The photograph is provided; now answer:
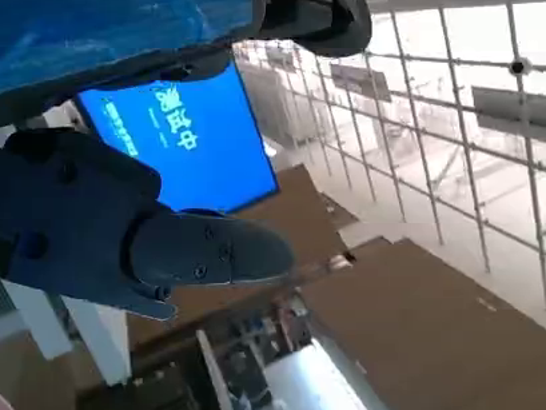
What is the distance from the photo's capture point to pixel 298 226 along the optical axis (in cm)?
369.8

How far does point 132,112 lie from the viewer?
1086mm

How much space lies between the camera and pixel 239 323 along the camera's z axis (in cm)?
351.6

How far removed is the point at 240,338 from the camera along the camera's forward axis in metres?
3.50

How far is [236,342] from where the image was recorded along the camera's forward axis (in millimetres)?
3481

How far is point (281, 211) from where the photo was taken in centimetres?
371.1

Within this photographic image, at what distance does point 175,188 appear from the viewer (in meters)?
1.20

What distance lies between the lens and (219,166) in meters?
1.22

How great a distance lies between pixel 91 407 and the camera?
291.9 cm
